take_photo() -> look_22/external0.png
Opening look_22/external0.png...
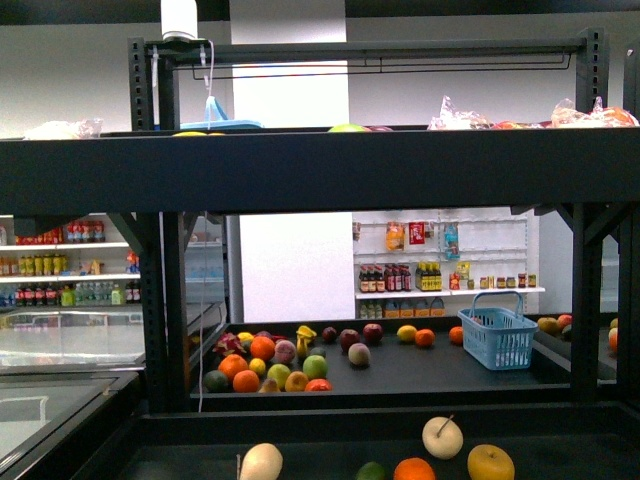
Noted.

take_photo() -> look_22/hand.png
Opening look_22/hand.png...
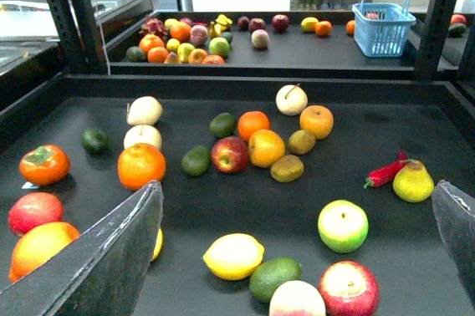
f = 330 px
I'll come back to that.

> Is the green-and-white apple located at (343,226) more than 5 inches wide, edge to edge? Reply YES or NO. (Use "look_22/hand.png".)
NO
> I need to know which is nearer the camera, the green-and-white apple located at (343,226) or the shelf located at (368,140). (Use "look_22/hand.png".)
green-and-white apple
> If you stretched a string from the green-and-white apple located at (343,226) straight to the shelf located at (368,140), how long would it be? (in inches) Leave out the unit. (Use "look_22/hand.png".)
14.1
